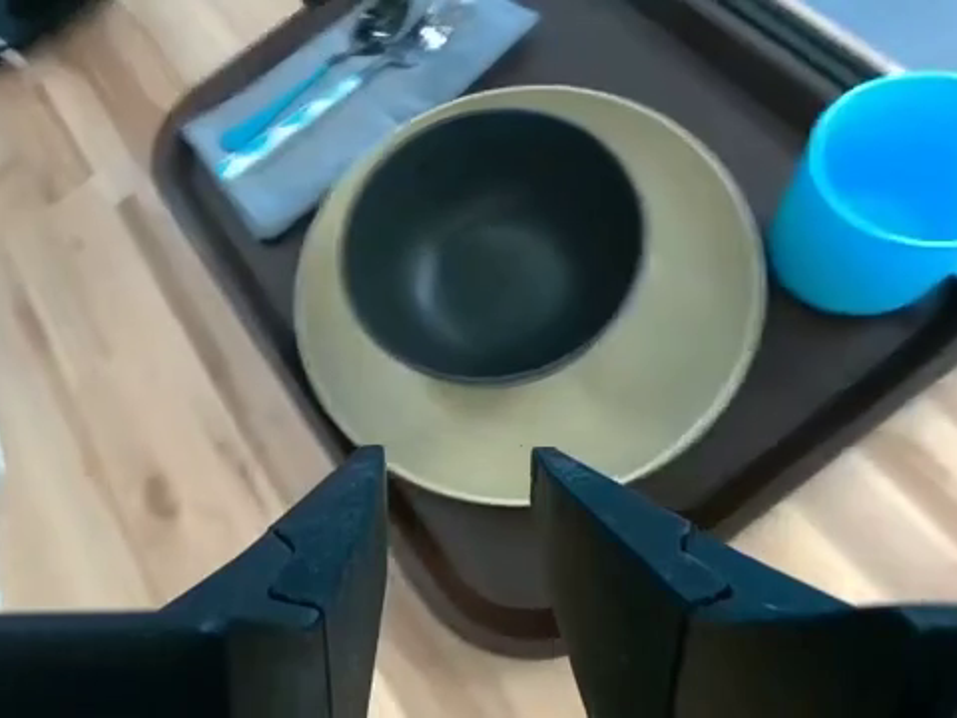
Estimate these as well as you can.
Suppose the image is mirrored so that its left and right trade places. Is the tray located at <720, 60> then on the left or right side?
left
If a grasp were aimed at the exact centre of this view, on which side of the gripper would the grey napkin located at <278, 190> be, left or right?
left
